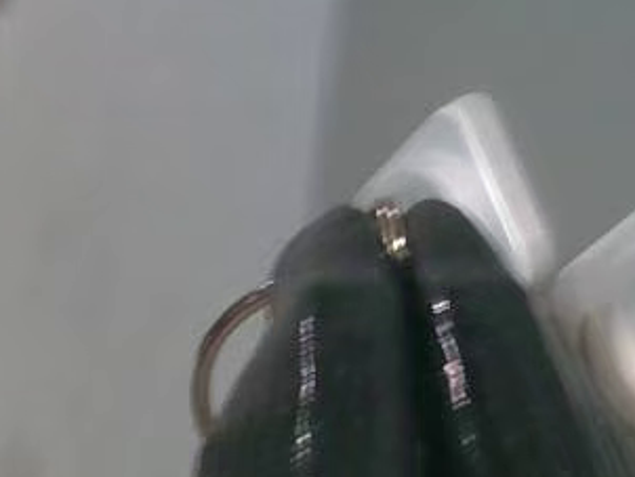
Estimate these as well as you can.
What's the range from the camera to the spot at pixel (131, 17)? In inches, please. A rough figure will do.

The depth is 13 in.

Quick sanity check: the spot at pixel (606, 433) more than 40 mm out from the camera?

yes

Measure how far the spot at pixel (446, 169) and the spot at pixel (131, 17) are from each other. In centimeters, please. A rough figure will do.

I'd say 20 cm.

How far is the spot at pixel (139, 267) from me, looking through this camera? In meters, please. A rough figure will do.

It's about 0.30 m away.

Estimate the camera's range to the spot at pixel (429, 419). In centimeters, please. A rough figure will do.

Looks like 6 cm.

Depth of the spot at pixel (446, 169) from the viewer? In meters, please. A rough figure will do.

Approximately 0.16 m.

